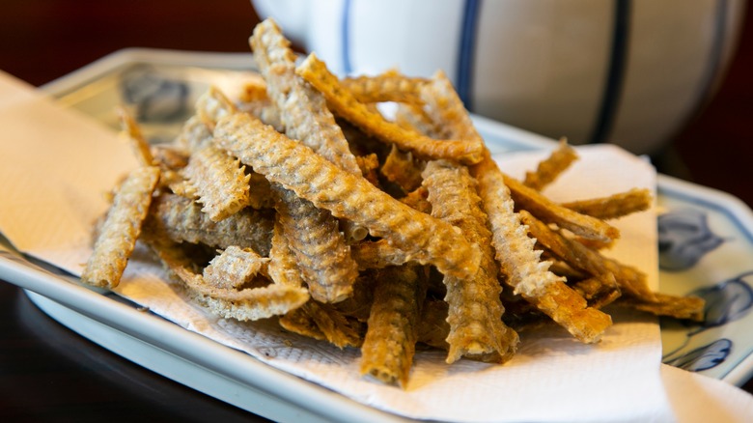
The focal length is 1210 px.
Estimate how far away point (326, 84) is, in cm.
25.4
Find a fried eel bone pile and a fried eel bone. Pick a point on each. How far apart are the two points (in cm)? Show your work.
Fried eel bone pile: at (366, 222), depth ~ 22.5 cm
Fried eel bone: at (347, 195), depth ~ 22.7 cm
Gap in the image plane ~ 0.6 cm
Depth gap = 22.7 - 22.5 = 0.2 cm
Distance = sqrt(gap in the image plane**2 + depth gap**2) = sqrt(0.6**2 + 0.2**2) = 0.6 cm
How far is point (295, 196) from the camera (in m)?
0.236
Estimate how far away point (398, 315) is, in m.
0.230
